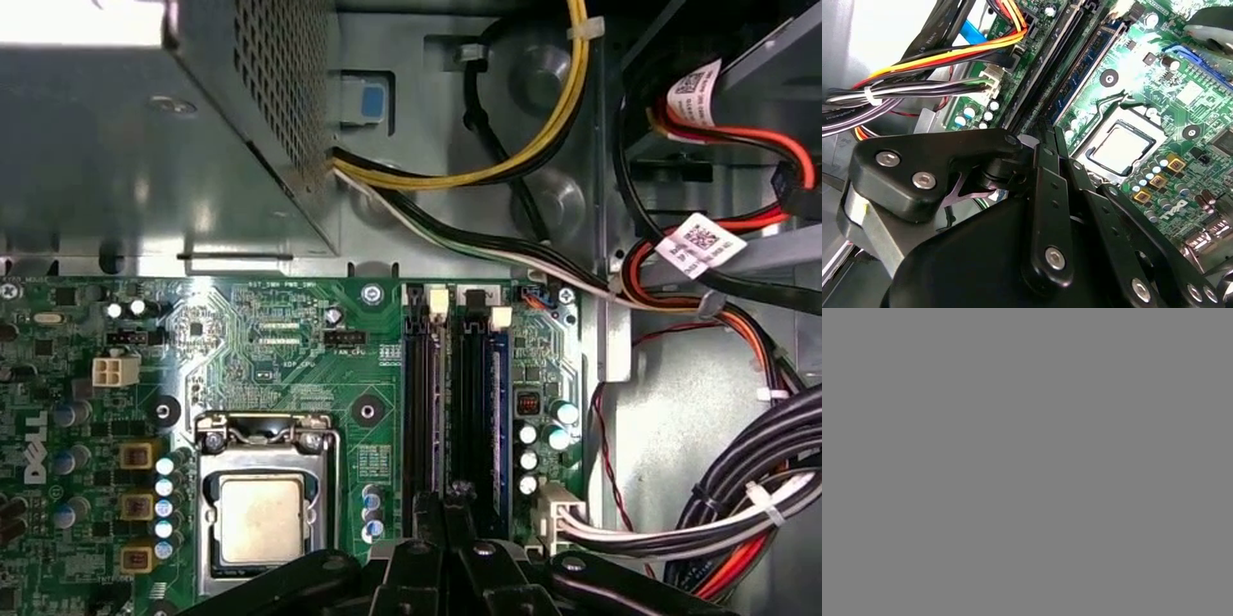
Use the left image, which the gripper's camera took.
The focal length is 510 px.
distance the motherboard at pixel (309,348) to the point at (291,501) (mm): 55
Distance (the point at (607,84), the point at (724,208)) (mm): 68
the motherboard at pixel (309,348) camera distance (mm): 190
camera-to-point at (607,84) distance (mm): 202
